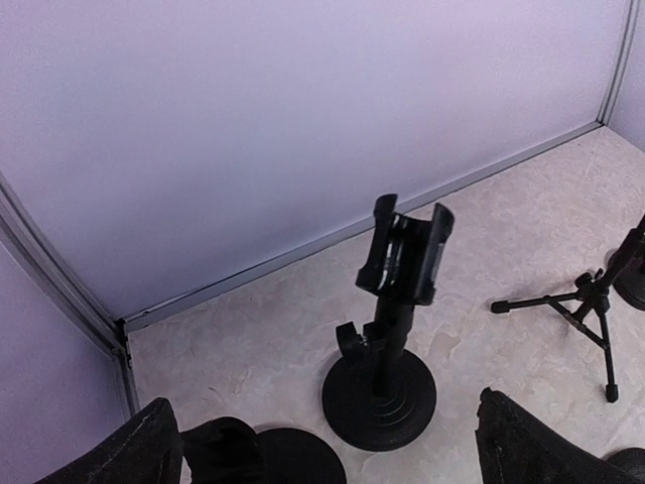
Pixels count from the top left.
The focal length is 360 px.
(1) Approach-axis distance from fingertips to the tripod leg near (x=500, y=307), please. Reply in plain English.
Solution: For the fingertips to be even with the tripod leg near (x=500, y=307), the arm must advance 9.4 in.
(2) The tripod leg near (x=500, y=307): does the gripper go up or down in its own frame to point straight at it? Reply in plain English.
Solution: In the gripper's own frame, pointing straight at the tripod leg near (x=500, y=307) requires the gripper to move down.
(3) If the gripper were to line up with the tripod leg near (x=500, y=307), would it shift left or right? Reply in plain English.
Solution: The side of the gripper that the tripod leg near (x=500, y=307) is on is the right.
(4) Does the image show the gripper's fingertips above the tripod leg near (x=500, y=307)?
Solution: No.
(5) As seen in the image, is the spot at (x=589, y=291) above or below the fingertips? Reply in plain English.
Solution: The spot at (x=589, y=291) appears above the fingertips in the image.
